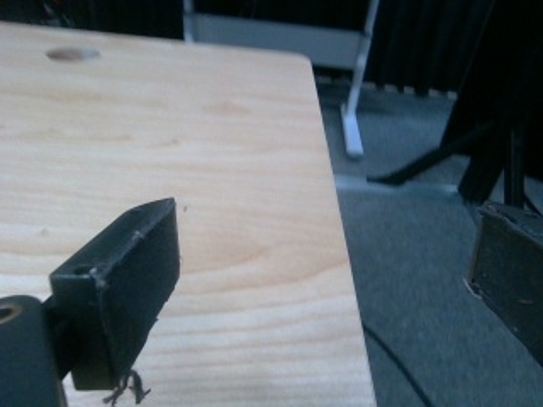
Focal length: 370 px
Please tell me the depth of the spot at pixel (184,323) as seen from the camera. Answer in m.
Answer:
0.148 metres.
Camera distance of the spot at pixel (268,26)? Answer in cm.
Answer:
138.4 centimetres.
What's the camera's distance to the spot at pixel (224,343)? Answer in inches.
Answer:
5.6 inches.
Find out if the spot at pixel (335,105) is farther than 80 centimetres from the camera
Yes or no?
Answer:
Yes.
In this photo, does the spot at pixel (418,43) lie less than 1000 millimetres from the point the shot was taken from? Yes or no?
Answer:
No.
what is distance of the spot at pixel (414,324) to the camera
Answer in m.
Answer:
0.909 metres.
